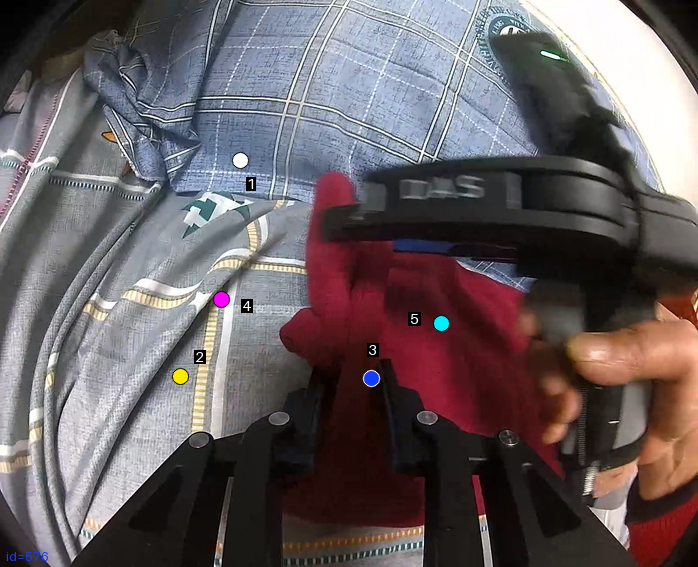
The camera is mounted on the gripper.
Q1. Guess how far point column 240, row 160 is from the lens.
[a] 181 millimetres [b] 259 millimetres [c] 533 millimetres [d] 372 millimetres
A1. [b]

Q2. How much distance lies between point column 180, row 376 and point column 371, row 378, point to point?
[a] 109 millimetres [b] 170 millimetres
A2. [a]

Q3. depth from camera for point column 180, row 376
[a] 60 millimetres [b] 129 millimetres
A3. [b]

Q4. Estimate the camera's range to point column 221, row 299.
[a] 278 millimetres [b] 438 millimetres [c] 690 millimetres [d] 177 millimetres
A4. [d]

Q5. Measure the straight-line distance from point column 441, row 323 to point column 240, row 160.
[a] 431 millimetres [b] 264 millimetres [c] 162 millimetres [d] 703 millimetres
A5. [b]

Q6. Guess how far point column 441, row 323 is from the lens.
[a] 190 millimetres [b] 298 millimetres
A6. [a]

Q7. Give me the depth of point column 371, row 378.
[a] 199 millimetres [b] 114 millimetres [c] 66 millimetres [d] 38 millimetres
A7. [b]

